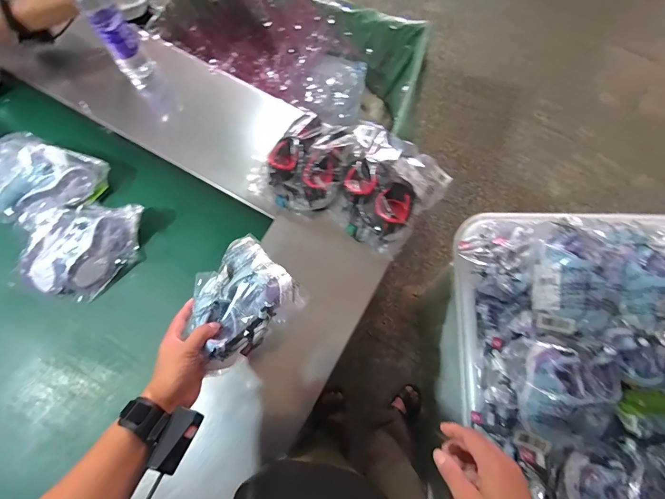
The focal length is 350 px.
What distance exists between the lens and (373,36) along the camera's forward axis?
1057mm

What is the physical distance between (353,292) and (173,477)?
1.472 ft

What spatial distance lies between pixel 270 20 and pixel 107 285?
3.079ft

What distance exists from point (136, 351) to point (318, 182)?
0.482 meters

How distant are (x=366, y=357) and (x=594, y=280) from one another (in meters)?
0.921

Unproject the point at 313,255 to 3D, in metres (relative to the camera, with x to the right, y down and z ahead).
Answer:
(-0.039, 0.013, 0.731)

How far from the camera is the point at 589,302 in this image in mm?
578

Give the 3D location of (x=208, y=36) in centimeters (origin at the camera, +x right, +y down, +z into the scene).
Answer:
(-39.5, -67.6, 112.1)

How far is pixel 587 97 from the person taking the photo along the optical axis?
5.510ft

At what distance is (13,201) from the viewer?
27.81 inches

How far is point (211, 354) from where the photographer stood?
1.591ft

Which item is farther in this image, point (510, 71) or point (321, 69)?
point (510, 71)

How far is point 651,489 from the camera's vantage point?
1.837ft

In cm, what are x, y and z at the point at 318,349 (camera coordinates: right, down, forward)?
(-2.6, 19.1, 67.5)

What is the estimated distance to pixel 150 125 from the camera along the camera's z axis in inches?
37.59

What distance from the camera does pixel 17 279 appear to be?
67.0cm

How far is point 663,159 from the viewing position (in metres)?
1.586

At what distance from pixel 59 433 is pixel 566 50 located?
8.667 ft

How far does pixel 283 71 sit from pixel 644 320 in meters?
1.168

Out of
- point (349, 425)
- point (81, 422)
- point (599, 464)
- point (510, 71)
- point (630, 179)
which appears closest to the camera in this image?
point (599, 464)

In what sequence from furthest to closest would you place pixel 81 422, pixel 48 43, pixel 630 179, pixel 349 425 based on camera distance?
pixel 630 179 > pixel 349 425 > pixel 48 43 > pixel 81 422

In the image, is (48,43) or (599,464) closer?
(599,464)
